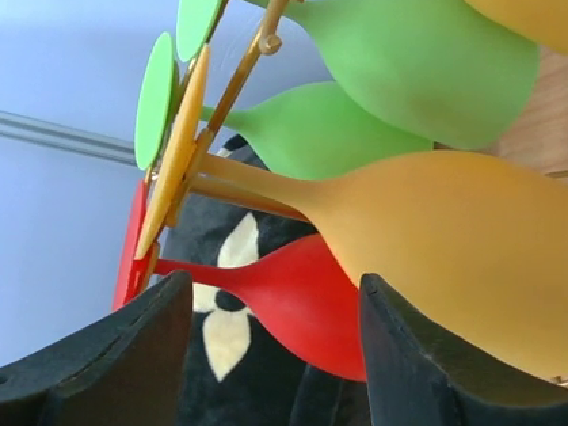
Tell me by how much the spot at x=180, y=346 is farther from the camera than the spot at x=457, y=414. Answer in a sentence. The spot at x=180, y=346 sits deeper in the scene than the spot at x=457, y=414, by 7.3 cm.
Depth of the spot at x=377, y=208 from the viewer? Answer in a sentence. The range from the camera to the spot at x=377, y=208 is 18.2 cm.
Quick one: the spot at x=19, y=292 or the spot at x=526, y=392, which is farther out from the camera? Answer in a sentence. When the spot at x=526, y=392 and the spot at x=19, y=292 are compared by camera distance, the farther is the spot at x=19, y=292.
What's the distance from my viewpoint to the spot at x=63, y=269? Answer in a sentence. The spot at x=63, y=269 sits 81.0 cm from the camera.
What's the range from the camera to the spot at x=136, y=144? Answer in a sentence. From the viewpoint of this photo, the spot at x=136, y=144 is 31.0 cm away.
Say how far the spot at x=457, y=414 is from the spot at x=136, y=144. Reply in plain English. Straight-line distance, the spot at x=457, y=414 to the spot at x=136, y=144: 27.8 cm.
